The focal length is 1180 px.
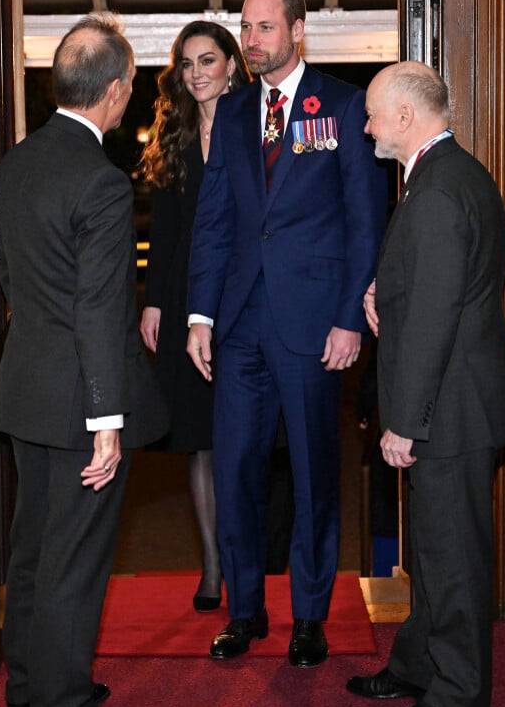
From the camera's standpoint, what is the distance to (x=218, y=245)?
352 cm

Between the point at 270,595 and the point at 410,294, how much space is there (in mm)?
1651

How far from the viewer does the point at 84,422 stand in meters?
2.65

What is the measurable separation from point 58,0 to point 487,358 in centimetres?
315

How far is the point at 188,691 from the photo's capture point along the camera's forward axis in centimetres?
321

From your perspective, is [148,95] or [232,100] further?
[148,95]

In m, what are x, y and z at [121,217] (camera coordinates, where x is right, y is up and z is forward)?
(-0.29, 0.30, 2.59)

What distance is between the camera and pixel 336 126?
333cm

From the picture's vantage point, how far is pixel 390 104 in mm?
2818

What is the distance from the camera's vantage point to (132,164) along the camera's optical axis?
14.1ft

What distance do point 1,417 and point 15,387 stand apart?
0.10 meters

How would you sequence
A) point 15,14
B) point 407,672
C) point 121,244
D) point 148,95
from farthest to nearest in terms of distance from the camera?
point 148,95 → point 15,14 → point 407,672 → point 121,244

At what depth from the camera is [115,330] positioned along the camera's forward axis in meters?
2.60

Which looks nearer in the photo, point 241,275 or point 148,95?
point 241,275

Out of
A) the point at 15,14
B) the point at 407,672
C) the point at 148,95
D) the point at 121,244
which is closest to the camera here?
the point at 121,244

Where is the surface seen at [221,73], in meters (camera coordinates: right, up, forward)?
(-0.10, 0.90, 3.80)

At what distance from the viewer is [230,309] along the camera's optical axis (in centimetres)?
345

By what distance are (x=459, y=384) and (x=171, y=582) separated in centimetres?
182

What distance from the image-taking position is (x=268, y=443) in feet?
11.6

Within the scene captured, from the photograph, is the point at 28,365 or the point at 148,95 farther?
the point at 148,95

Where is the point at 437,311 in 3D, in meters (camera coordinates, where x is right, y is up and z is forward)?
(0.42, 0.09, 2.67)

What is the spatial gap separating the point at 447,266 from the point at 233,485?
1133mm

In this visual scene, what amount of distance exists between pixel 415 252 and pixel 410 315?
15 centimetres
